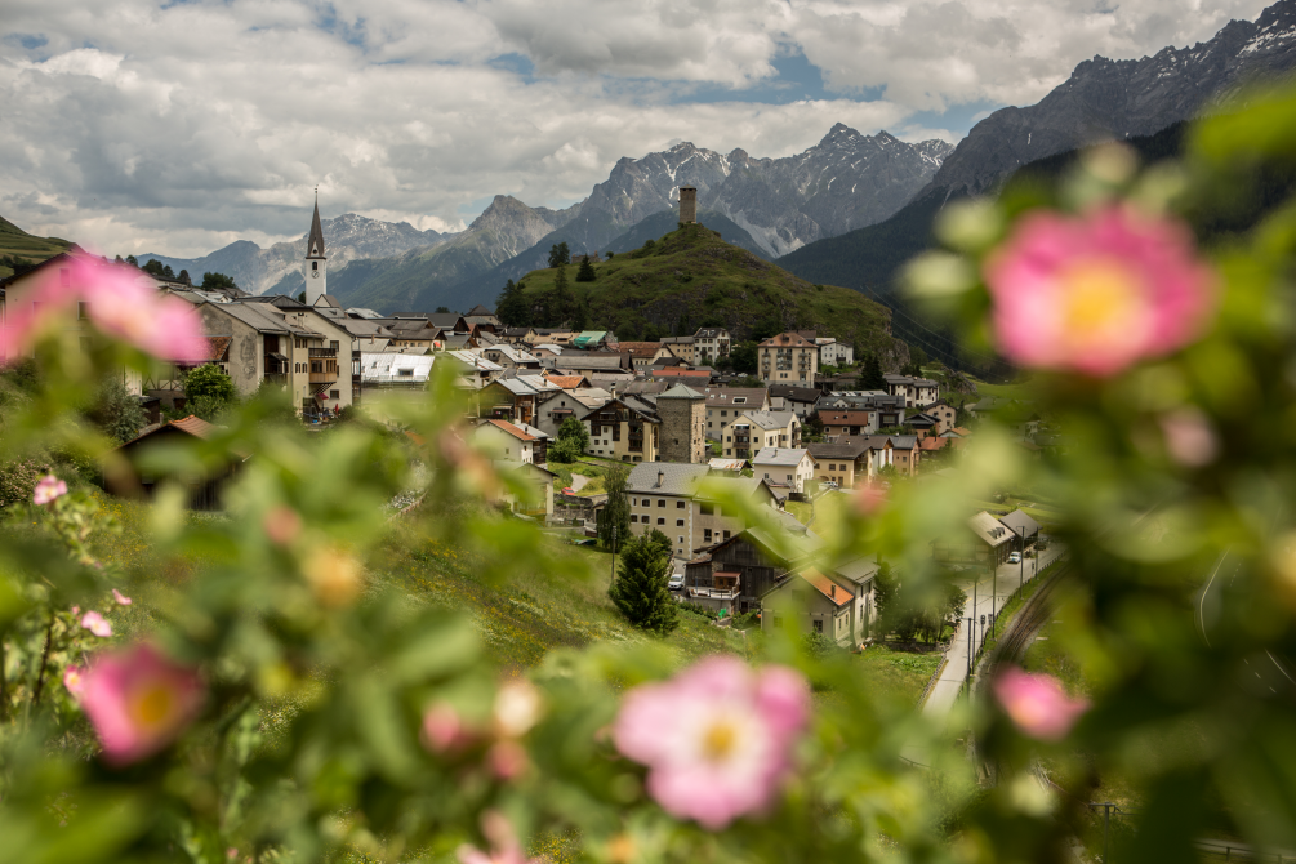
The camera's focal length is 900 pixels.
The real-world width of the blurred pink flower located at (1096, 290) is close to 5 centimetres.
Relative to the camera, the blurred pink flower located at (1096, 290) sits at a depth of 19 centimetres.
